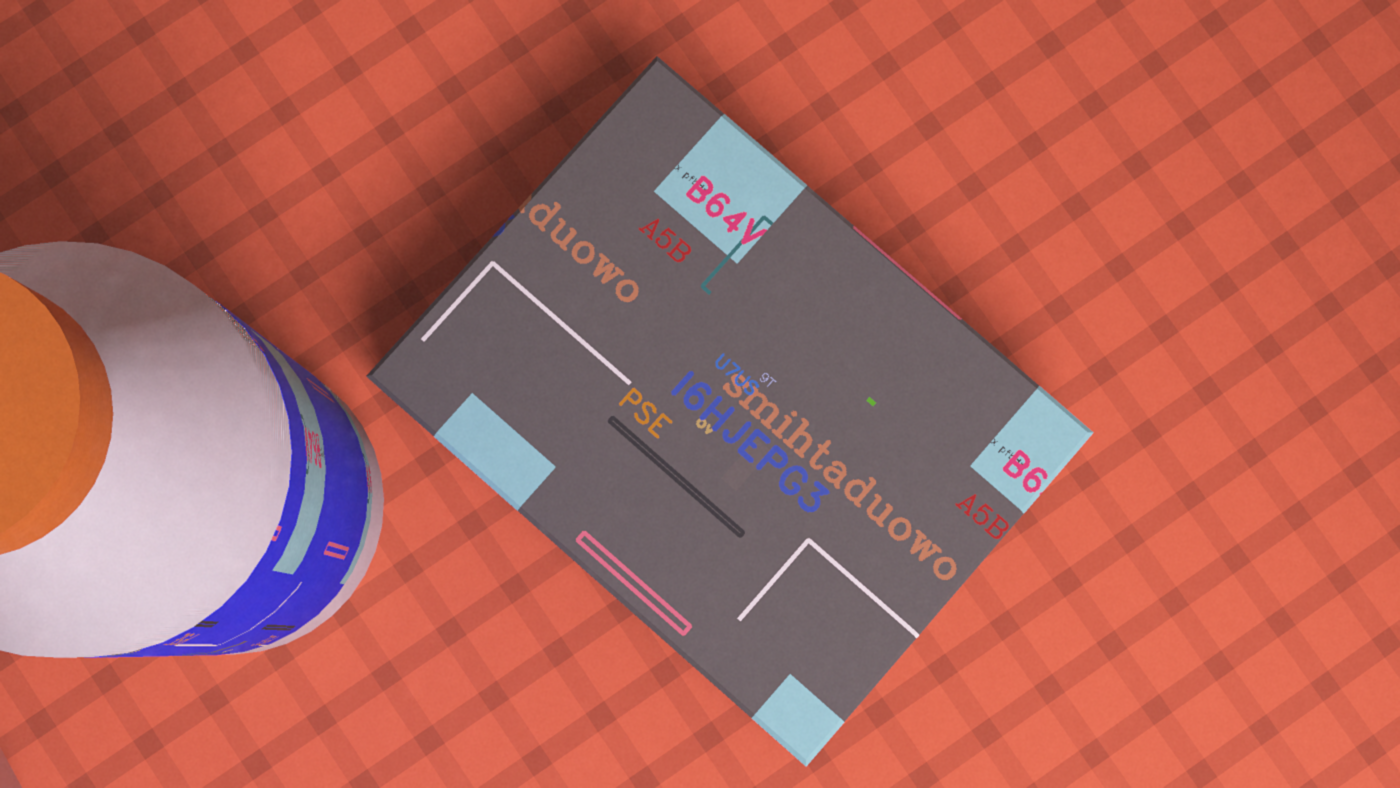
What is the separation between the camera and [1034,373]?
0.370m

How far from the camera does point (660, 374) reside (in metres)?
0.341

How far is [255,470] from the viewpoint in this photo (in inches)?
10.17

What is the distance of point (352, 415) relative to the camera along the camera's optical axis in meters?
0.361

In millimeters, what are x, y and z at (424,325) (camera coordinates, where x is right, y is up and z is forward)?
(-44, 11, 342)

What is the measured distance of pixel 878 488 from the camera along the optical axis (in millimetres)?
340

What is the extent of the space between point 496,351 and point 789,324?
47mm

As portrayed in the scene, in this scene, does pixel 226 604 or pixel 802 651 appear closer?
pixel 226 604

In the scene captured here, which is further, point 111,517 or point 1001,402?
point 1001,402

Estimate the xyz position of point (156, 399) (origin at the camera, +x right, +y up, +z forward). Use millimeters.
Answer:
(-61, -1, 241)

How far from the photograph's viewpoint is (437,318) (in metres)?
0.342

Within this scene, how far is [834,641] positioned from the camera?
33.7 centimetres

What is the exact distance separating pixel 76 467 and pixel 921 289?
16.2cm

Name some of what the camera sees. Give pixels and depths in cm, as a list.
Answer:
- box (730, 408): 34.1 cm

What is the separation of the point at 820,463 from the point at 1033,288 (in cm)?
5.8

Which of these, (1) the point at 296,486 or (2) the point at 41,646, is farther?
(1) the point at 296,486

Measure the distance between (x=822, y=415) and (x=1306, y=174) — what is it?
10.2 cm

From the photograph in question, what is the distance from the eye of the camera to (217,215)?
1.218 feet
